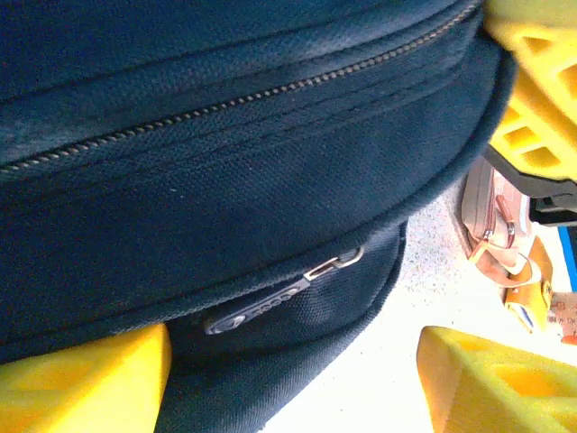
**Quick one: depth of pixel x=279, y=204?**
2.9 in from the camera.

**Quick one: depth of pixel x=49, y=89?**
2.1 in from the camera.

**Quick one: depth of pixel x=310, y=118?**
2.7 in from the camera.

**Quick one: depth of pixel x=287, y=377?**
3.9 in from the camera.

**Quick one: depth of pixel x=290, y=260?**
3.1 in from the camera.

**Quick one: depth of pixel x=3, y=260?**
2.5 in from the camera.

